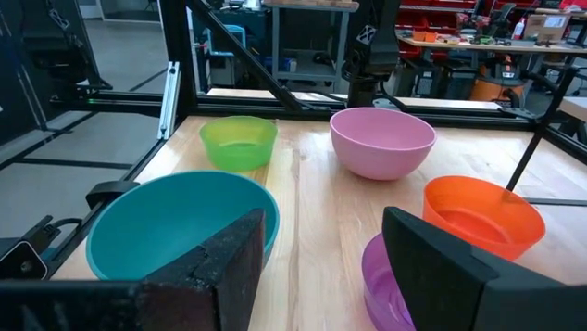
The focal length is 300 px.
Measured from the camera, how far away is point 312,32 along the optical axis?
99.24 inches

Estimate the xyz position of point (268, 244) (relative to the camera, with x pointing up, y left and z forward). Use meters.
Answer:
(-0.059, 0.018, 0.224)

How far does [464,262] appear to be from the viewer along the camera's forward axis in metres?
0.07

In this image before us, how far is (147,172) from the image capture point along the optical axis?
1.368 ft

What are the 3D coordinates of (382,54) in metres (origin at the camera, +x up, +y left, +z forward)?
(0.194, -0.157, 0.526)

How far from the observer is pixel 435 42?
8.266 ft

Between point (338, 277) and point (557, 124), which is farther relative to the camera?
point (557, 124)

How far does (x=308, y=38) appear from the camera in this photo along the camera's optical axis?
254.1 centimetres

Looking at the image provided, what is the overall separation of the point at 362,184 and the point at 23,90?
264.6 cm

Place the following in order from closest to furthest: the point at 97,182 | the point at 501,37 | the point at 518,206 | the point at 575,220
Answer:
the point at 518,206, the point at 575,220, the point at 97,182, the point at 501,37

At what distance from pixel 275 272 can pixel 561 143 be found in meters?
0.58

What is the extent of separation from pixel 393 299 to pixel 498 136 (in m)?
0.47

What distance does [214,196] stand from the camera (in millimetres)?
306

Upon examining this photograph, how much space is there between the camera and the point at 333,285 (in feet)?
0.90

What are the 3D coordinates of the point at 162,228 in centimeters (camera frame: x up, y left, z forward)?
(-6.1, 12.7, 29.2)

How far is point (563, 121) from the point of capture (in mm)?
564

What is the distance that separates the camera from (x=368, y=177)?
0.41 meters

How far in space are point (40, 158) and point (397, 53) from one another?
2.30m

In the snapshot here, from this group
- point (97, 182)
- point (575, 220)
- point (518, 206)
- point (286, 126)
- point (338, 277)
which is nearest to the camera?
point (338, 277)

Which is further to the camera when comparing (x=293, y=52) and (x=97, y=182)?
(x=293, y=52)

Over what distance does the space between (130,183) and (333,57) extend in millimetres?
2459

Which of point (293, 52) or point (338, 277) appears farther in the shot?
point (293, 52)

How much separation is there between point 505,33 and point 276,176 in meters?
3.24
